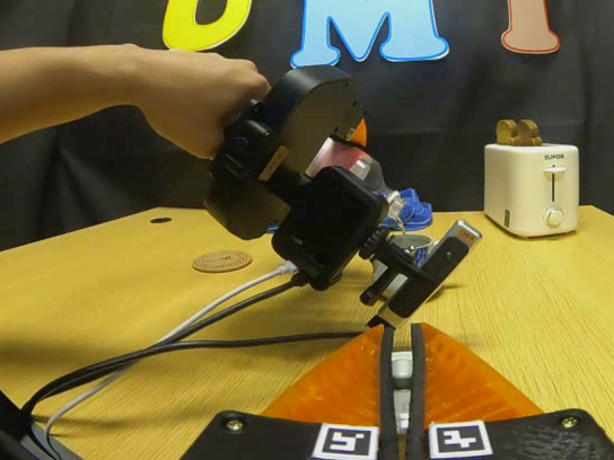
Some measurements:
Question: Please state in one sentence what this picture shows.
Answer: The picture shows a hand holding a black device with cables attached above a wooden table, seen from a gripper with orange fingers.

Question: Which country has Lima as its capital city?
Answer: Lima is the capital city of Peru.

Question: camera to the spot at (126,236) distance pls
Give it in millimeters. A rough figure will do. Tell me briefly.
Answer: Approximately 712 mm.

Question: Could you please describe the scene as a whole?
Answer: A light wooden table stands before a dark cloth backdrop decorated with large colourful letters. A hand reaches in from the left holding a black device with cables, while a white toaster holding two brown slices stands on the right. The orange fingers of a gripper, with black and white markers beside them, appear at the bottom.

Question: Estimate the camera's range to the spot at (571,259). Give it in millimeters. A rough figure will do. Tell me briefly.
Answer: About 380 mm from the camera.

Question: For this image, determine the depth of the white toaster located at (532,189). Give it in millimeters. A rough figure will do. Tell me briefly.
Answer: Close to 464 mm.

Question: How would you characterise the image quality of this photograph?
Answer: Fairly clear, though slightly soft.

